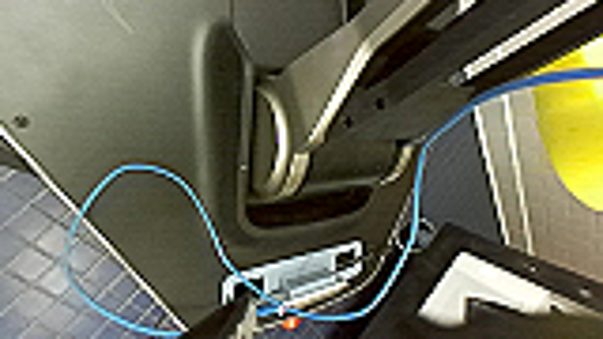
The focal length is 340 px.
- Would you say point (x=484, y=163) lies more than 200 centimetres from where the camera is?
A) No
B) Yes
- A) No
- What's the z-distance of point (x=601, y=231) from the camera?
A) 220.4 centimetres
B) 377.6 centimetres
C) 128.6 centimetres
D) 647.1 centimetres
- C) 128.6 centimetres
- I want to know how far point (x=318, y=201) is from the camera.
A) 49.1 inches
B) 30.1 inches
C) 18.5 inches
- C) 18.5 inches
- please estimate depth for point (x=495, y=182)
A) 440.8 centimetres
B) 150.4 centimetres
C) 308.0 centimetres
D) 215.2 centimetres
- B) 150.4 centimetres
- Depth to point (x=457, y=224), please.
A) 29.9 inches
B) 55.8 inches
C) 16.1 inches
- B) 55.8 inches
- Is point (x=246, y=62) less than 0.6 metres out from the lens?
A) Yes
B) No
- A) Yes
